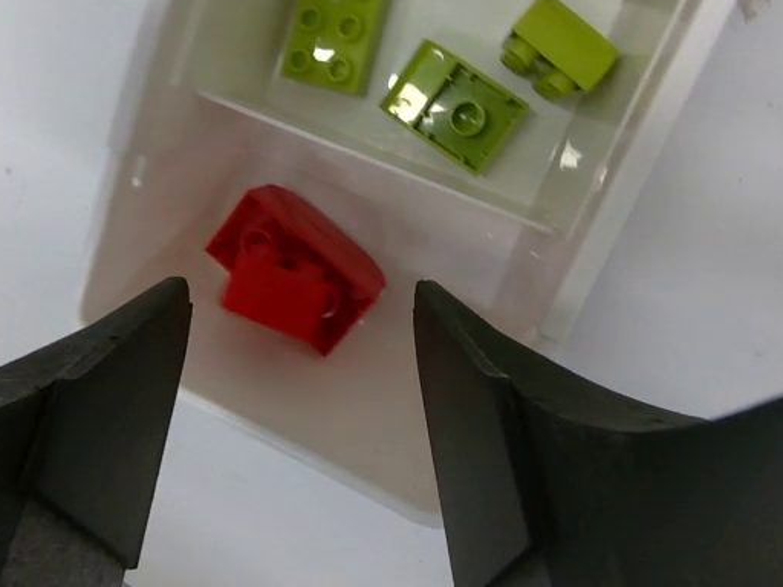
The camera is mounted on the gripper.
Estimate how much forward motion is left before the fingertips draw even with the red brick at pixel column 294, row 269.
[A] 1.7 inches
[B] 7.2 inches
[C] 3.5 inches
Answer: A
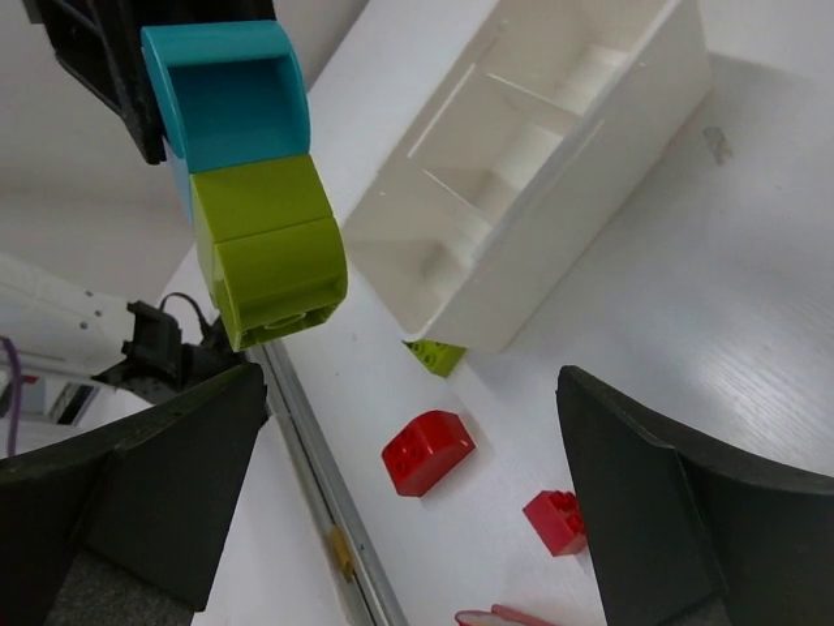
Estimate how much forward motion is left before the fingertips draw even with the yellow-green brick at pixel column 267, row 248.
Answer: 0.5 inches.
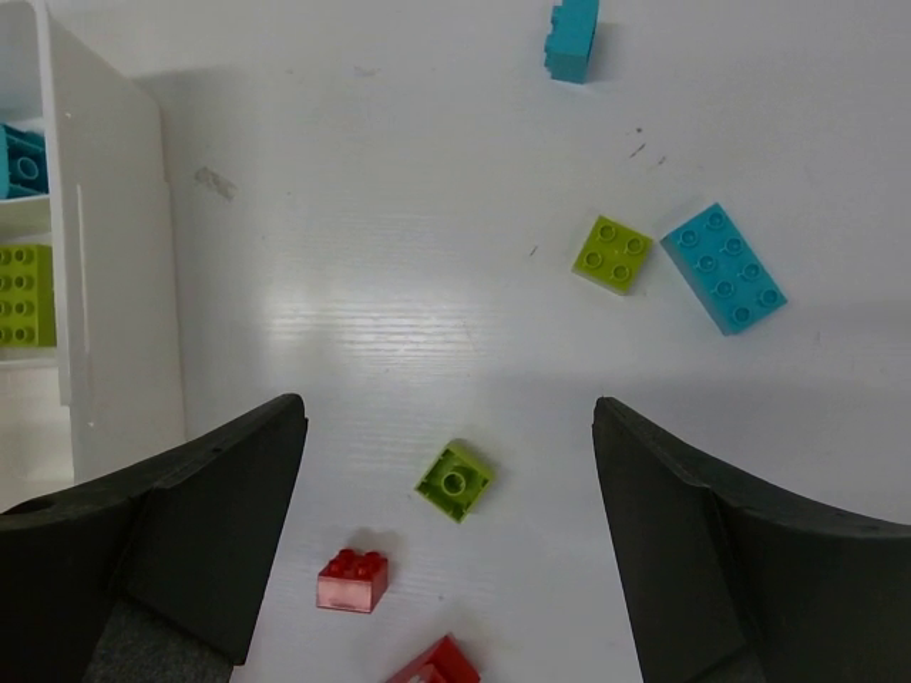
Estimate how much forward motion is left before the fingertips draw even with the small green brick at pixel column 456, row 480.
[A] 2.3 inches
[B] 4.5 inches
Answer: A
